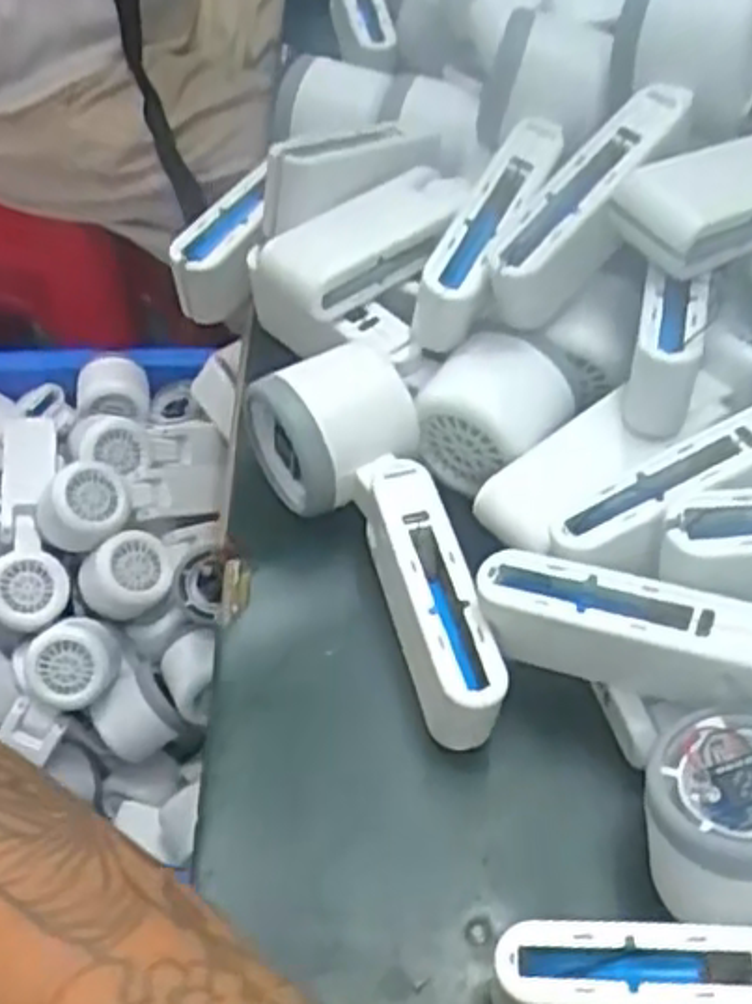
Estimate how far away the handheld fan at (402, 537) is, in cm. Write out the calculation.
Opposite edges: (308, 358), (468, 751)
Physical span ~ 16.0 cm
Span in pixels = sqrt((468 - 308)**2 + (751 - 358)**2) = 424 px
Focal length ~ 1080 px
Distance = focal length * physical span / span in pixels = 1080 * 16.0 / 424 = 40.8 cm
